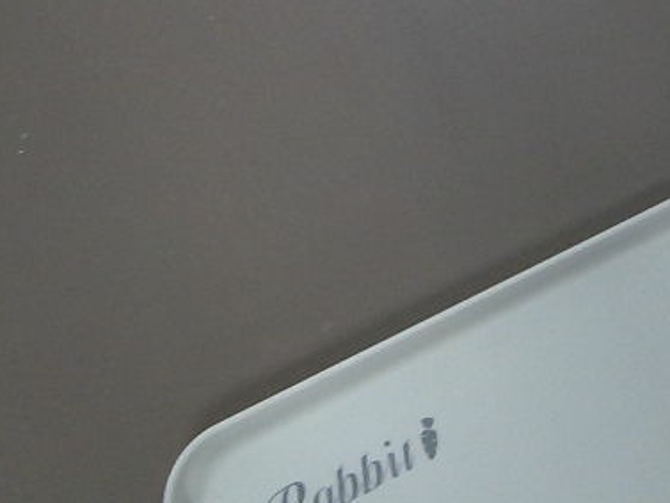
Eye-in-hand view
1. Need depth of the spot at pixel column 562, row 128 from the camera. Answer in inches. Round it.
15 in
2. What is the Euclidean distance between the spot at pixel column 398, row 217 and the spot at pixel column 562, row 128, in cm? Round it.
9 cm
